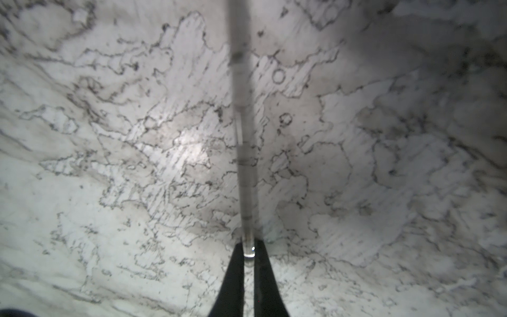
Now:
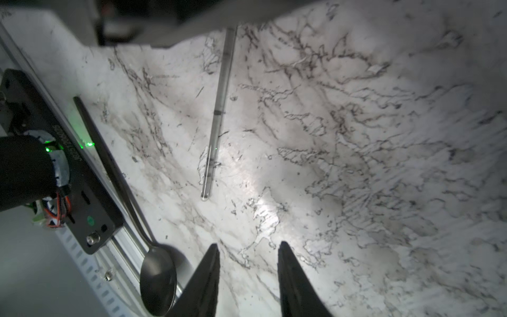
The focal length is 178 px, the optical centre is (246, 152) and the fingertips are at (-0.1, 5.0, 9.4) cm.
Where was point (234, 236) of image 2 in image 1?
[63, 277]
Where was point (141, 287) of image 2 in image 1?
out of view
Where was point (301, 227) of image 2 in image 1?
[121, 244]
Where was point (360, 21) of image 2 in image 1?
out of view
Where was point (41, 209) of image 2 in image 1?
out of view
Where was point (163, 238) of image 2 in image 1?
out of view
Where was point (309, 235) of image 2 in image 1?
[134, 250]
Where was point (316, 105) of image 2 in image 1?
[45, 90]
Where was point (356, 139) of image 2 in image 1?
[115, 125]
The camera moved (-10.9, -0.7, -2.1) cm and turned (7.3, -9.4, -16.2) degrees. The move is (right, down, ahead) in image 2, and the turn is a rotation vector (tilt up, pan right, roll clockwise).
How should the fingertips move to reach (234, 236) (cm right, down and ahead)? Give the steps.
Match in image 1: (63, 277)
Lens distortion: small
Without the rotation = (63, 277) rotated by (-7.3, 9.4, 16.2) degrees = (77, 241)
Disparity in x = 77 - 234 = -157 px
Pixels from centre = 77 - 246 = -169 px
Depth = (focal length * move right - pixels from centre * move ahead) / disparity = (178 * (-10.9) - (-169) * (-2.1)) / (-157) = (-1940.2 - 354.9) / (-157) = -2295.1 / (-157) = 14.6 cm
Right of the camera ≈ -1.0 cm
Down from the camera ≈ 6.5 cm
Offset = (right, down, depth) - fingertips = (-1.0, 6.5, 14.6) - (-0.1, 5.0, 9.4) = (-0.9, 1.5, 5.2) cm
Between the fingers? no
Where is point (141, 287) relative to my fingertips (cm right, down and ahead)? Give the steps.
Match in image 1: out of view, so can't triangulate
Depth by eye ≈ 17.2 cm
Right of the camera ≈ -10.1 cm
Down from the camera ≈ 12.3 cm
Offset = (right, down, depth) - fingertips = (-10.1, 12.3, 17.2) - (-0.1, 5.0, 9.4) = (-10.0, 7.3, 7.8) cm
Between the fingers? no
